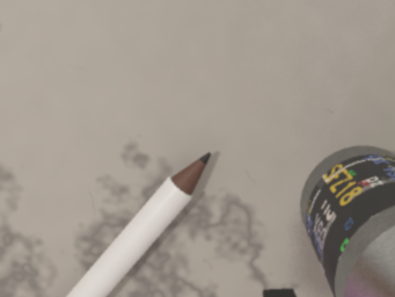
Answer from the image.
depth of the marker at x=136, y=239 It's roughly 22.7 centimetres from the lens.
Is the surface at x=21, y=193 less than 12 centimetres out from the lens? (Y/N) N
What's the depth of the surface at x=71, y=87 in this frame? Estimated at 22.5 centimetres.
depth from camera for the surface at x=131, y=17 21.7 centimetres.
Let me know the depth of the surface at x=123, y=125. Its depth is about 22.9 centimetres.
Let me know the depth of the surface at x=257, y=233. Roughly 24.0 centimetres from the viewpoint.
Find the real distance, not the image one, between the marker at x=136, y=239 and the surface at x=131, y=17. roughly 9.4 centimetres
